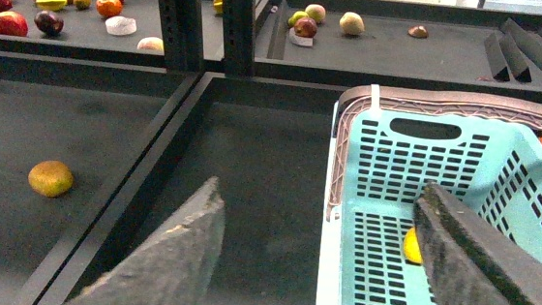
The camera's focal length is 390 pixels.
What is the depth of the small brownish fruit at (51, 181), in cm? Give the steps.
Actual span: about 6.7 cm
Opposite edges: (42, 162), (59, 196)
Span in pixels = sqrt((59 - 42)^2 + (196 - 162)^2) = 38 px
Distance from the camera = focal length * actual span / span in pixels = 390 * 6.7 / 38 = 68.8 cm
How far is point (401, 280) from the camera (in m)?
0.533
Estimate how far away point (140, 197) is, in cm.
59.5
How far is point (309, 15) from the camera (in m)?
1.488
